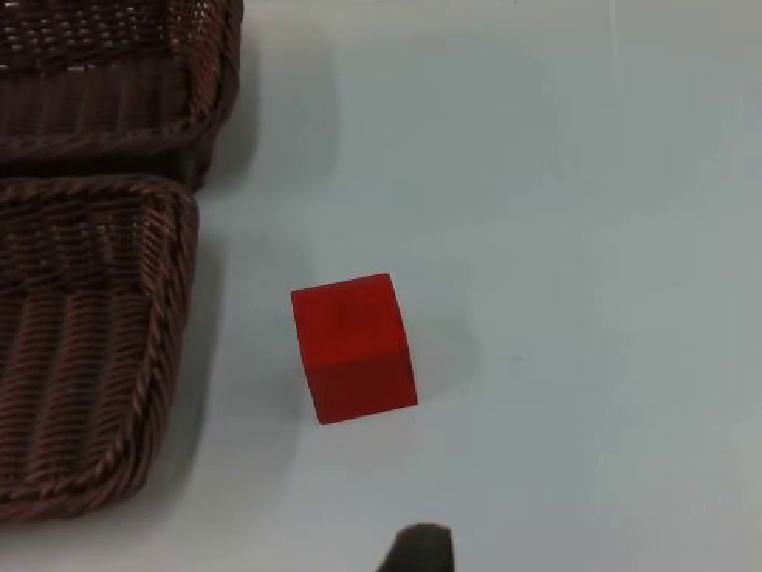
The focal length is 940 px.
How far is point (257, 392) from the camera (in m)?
0.48
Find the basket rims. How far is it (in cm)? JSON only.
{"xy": [109, 196], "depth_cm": 48.0}
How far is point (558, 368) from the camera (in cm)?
48.4
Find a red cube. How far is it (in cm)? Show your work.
Position in the image: (353, 348)
Edges: (341, 281), (368, 416)
Size in pixels = sqrt((368 - 341)^2 + (416 - 281)^2) = 138 px
Real size ≈ 6.8 cm
Distance = focal length * real size / size in pixels = 940 * 6.8 / 138 = 46.3 cm
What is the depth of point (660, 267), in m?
0.53
